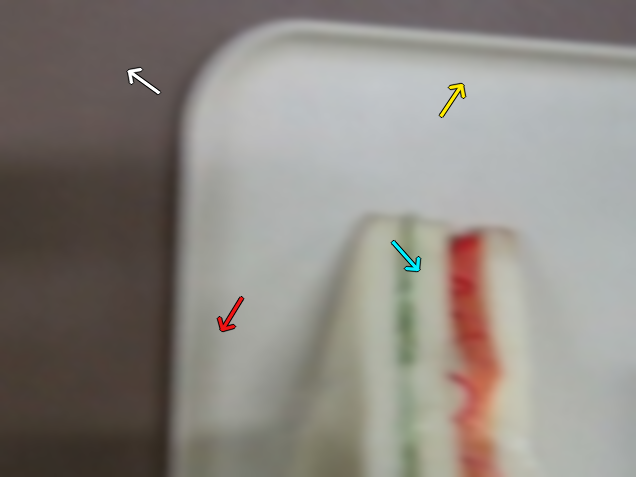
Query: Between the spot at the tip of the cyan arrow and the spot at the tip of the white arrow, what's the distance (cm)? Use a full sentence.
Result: The estimated distance from the spot at the tip of the white arrow to the spot at the tip of the cyan arrow is 10.5 centimeters.
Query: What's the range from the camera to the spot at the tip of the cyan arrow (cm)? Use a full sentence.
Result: The depth of the spot at the tip of the cyan arrow is 26.4 centimeters.
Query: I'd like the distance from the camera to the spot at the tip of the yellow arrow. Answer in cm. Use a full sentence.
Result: The photo places the spot at the tip of the yellow arrow at a depth of 27.2 centimeters.
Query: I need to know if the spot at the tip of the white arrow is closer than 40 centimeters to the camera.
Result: yes
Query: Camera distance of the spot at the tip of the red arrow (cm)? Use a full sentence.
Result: The photo places the spot at the tip of the red arrow at a depth of 27.3 centimeters.
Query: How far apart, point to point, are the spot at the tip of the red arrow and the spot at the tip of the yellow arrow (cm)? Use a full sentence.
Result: The distance from the spot at the tip of the red arrow to the spot at the tip of the yellow arrow is 10.8 centimeters.
